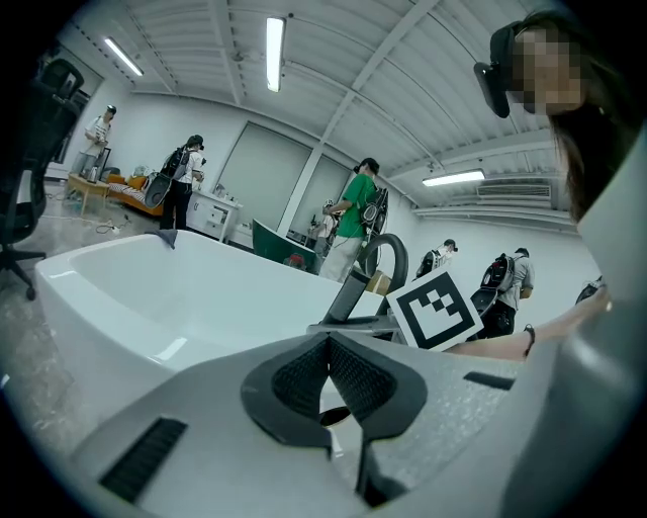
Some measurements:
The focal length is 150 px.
Query: Is the spot at pixel 278,272 less than 0.39 metres out from the lens?
Result: no
Query: Camera distance of the spot at pixel 225,211?
Result: I'd estimate 2.29 metres.
Query: From the spot at pixel 225,211, how far is the spot at pixel 278,272?
Result: Best guess: 2.21 metres.
Query: how much deeper in the frame is the spot at pixel 411,207 than the spot at pixel 326,178
Result: 0.62 metres more distance.
